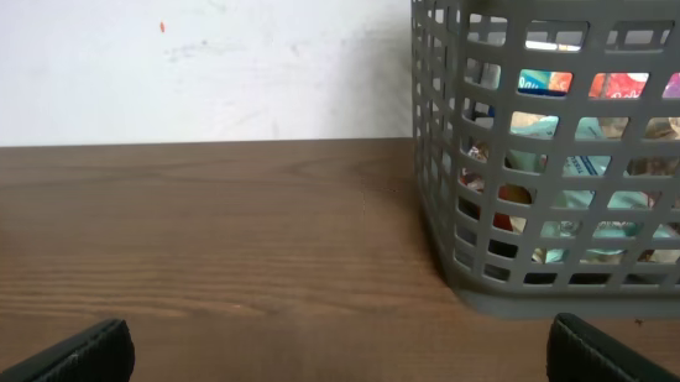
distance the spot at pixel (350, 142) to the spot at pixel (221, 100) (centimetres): 20.1
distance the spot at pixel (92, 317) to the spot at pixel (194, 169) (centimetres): 25.9
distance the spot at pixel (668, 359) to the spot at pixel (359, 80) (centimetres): 45.1
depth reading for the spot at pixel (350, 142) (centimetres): 60.9
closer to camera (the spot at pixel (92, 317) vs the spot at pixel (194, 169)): spot at pixel (92, 317)
